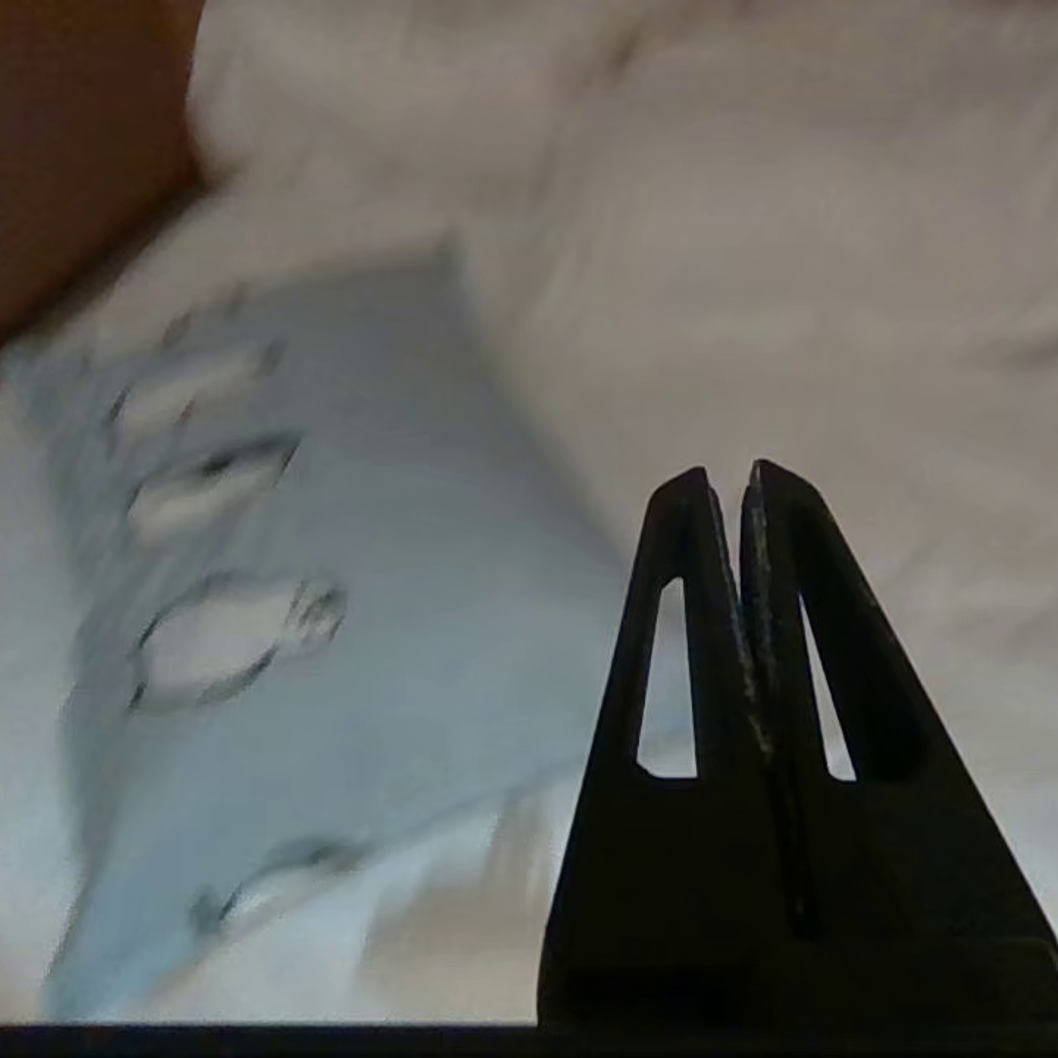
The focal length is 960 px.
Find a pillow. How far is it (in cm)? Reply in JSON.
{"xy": [354, 570], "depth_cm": 51.6}
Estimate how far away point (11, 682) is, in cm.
60.9
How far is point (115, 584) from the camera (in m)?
0.541
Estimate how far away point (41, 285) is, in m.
1.900
